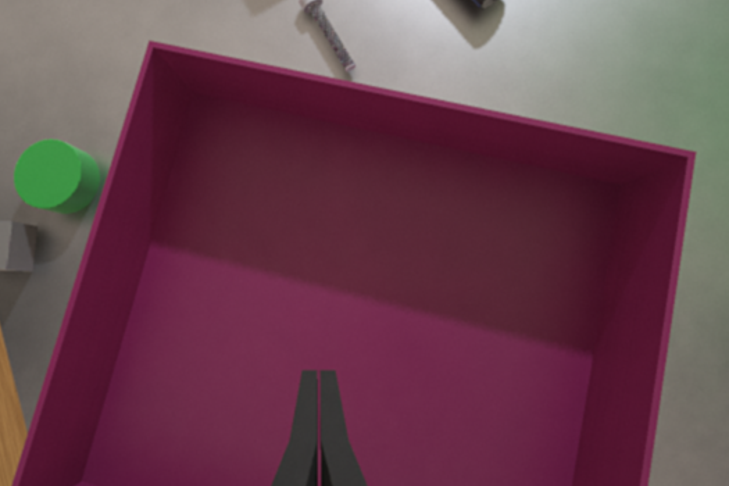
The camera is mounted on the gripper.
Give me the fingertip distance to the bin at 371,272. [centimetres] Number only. 12.9
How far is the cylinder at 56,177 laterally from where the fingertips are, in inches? left: 5.0
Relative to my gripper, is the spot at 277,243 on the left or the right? left
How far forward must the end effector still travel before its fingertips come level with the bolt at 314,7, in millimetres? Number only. 176
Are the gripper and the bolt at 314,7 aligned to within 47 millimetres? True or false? False
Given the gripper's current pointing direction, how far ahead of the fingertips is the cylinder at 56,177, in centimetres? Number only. 13.9
